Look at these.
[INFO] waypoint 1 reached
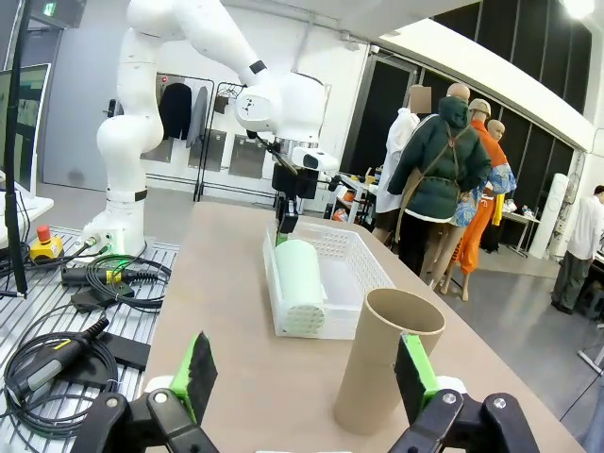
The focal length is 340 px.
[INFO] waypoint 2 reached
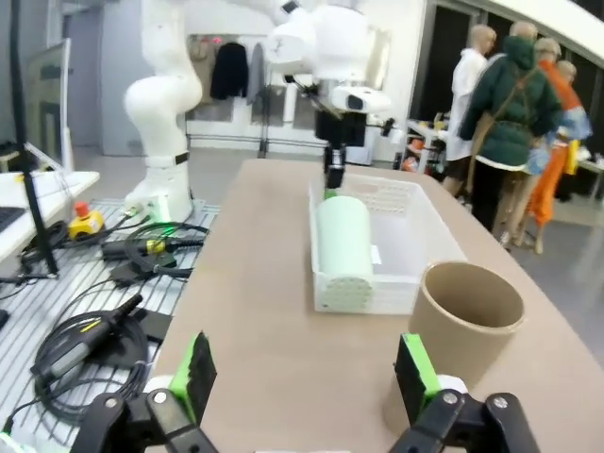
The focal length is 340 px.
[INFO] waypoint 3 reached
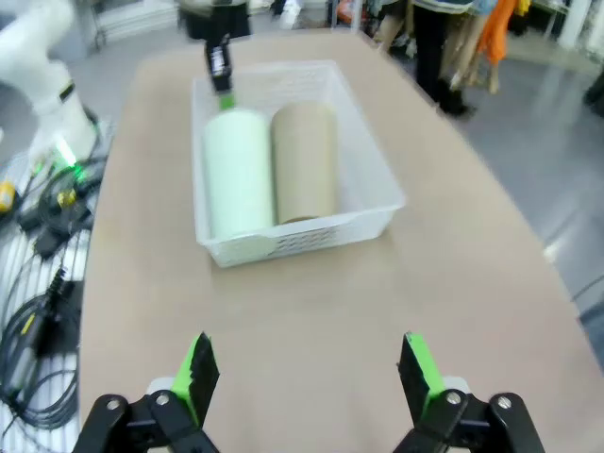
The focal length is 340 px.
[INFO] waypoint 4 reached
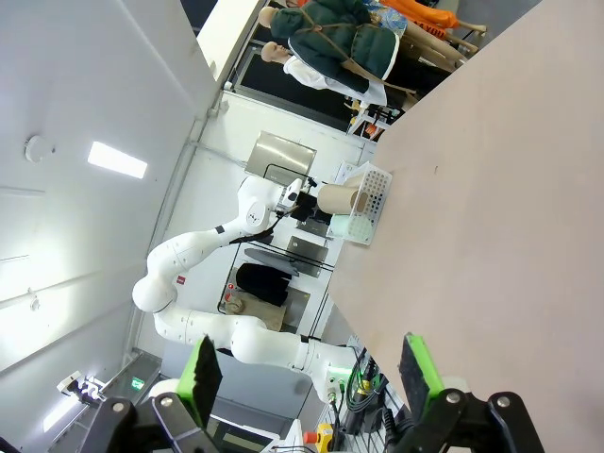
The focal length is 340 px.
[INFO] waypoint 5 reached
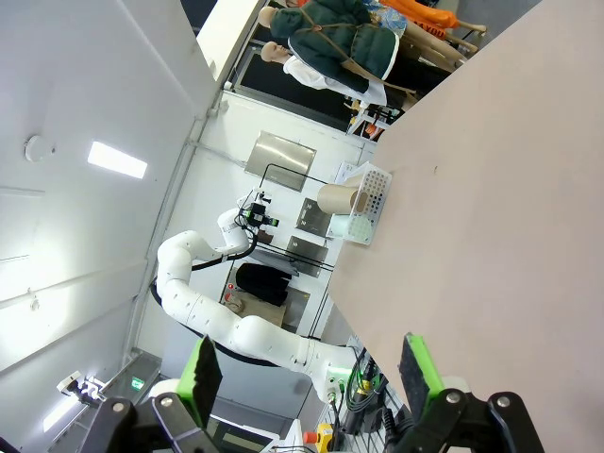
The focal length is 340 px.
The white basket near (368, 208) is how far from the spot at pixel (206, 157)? 3.87 meters
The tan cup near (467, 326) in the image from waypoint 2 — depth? 0.20 meters
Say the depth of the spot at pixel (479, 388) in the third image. 0.30 meters
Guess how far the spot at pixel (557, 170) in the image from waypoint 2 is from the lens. 2.07 meters
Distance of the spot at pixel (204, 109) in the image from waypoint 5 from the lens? 4.10 meters
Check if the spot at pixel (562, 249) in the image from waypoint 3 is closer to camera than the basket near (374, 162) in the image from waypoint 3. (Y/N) N
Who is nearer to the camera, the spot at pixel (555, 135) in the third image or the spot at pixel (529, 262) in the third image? the spot at pixel (529, 262) in the third image
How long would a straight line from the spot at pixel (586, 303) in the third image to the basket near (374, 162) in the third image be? 1.61 meters
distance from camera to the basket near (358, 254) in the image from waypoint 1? 0.72 meters
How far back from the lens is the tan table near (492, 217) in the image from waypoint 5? 0.37 meters
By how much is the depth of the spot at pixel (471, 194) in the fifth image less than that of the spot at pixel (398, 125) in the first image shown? 1.78 meters
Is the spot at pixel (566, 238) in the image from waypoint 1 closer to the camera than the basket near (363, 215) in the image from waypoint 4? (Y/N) N
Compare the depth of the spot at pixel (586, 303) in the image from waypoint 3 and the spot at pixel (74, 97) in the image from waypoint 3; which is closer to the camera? the spot at pixel (74, 97) in the image from waypoint 3
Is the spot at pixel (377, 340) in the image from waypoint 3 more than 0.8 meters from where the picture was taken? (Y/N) N
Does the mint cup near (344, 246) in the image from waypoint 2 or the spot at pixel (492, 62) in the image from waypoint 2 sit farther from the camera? the spot at pixel (492, 62) in the image from waypoint 2
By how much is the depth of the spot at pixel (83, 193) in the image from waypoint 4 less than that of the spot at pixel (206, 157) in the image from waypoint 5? 2.09 meters
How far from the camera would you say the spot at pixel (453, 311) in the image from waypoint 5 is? 0.39 meters
